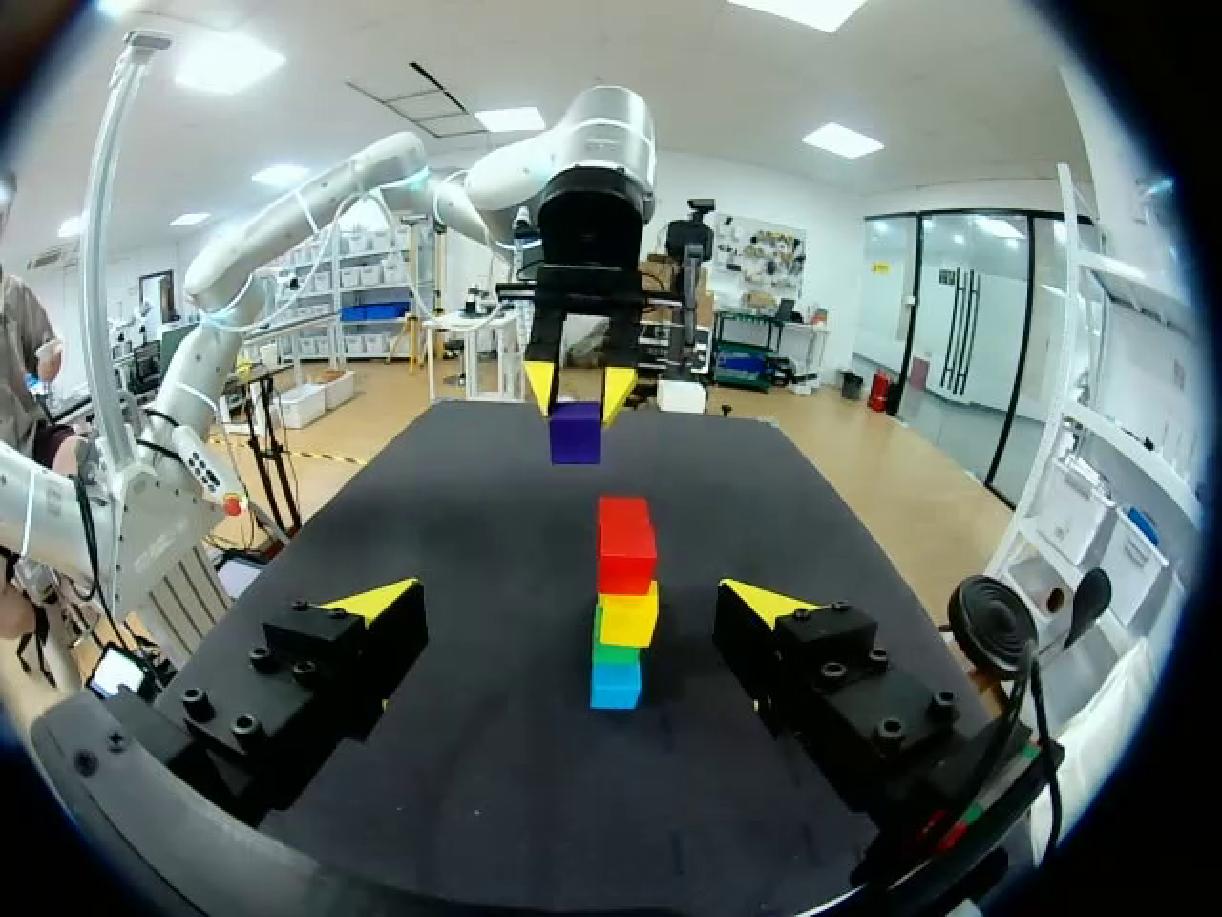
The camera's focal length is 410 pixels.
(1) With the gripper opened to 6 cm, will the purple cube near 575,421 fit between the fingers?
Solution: yes
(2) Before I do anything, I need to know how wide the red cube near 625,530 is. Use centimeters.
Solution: 3.2 cm
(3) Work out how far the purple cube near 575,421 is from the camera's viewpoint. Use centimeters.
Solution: 23.7 cm
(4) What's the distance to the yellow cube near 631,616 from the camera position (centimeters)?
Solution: 20.8 cm
